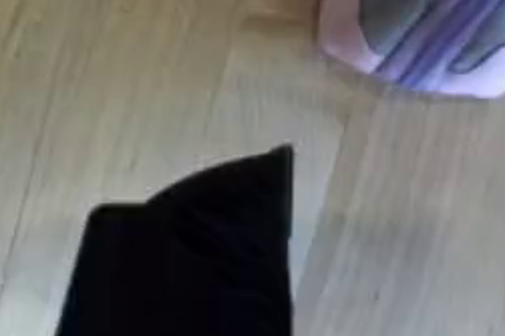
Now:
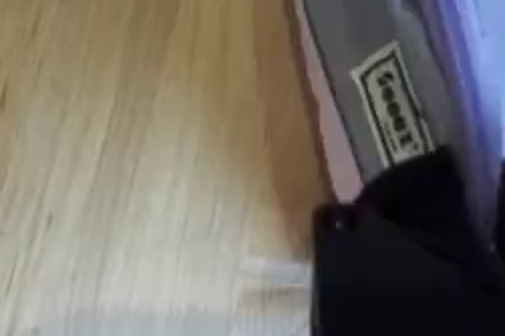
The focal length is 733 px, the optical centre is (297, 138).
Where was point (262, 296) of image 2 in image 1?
[267, 25]
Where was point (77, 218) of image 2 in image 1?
out of view
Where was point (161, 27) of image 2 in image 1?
out of view
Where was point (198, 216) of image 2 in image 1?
out of view
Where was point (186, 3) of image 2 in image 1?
out of view
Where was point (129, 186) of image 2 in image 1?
out of view
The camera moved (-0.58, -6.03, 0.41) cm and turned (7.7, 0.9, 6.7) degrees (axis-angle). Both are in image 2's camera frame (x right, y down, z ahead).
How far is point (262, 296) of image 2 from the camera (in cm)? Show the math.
In image 1: (267, 25)
Lens distortion: small
Corrected for the turn = (267, 25) rotated by (-7.7, -0.9, -6.7) degrees = (249, 129)
Parallax in y = 129 − 296 = -167 px
Pixels from centre = 129 − 138 = -9 px
Depth = (focal length × move down − pixels from centre × move ahead) ÷ parallax = (733 × (-6.03) − (-9) × 0.41) ÷ (-167) = (-4419.99 − (-3.69)) ÷ (-167) = -4416.3 ÷ (-167) = 26.4 cm
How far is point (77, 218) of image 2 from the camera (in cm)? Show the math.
In image 1: out of view, so can't triangulate
Estimated depth ≈ 26.2 cm
